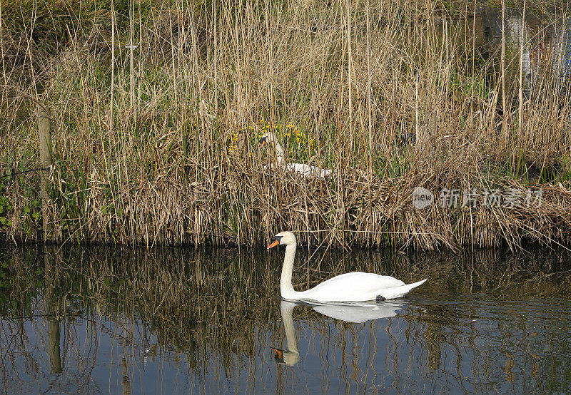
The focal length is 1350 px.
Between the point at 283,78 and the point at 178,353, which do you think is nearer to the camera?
the point at 178,353

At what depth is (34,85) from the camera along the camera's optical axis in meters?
14.6

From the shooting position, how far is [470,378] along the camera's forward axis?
8039 mm

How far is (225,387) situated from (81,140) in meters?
7.46

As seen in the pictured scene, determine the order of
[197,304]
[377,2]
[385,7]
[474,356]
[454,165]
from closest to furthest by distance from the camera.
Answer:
[474,356] < [197,304] < [454,165] < [377,2] < [385,7]

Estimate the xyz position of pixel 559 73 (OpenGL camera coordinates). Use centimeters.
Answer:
(328, 148, -1614)

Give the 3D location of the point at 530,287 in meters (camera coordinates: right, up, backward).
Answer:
(2.14, -0.79, -11.80)

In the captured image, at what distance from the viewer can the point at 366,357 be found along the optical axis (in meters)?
8.73

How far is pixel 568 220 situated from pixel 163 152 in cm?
444

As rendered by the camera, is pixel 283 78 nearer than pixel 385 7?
Yes

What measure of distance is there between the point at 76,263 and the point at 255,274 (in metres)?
1.99

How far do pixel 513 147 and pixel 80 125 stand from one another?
16.1ft

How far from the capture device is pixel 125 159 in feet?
47.6

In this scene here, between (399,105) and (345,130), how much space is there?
0.89 metres

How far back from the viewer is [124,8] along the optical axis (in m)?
29.0

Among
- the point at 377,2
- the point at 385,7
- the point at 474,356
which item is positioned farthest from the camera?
the point at 385,7

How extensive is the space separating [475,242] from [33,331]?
6.14 metres

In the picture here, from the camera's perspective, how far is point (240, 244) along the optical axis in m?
15.0

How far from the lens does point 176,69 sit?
1622 cm

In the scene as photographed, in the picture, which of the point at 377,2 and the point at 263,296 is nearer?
the point at 263,296

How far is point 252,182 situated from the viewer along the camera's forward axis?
47.6 ft

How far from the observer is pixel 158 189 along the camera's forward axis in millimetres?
14625

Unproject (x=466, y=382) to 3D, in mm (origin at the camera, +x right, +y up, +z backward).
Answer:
(1060, -1085, -7922)
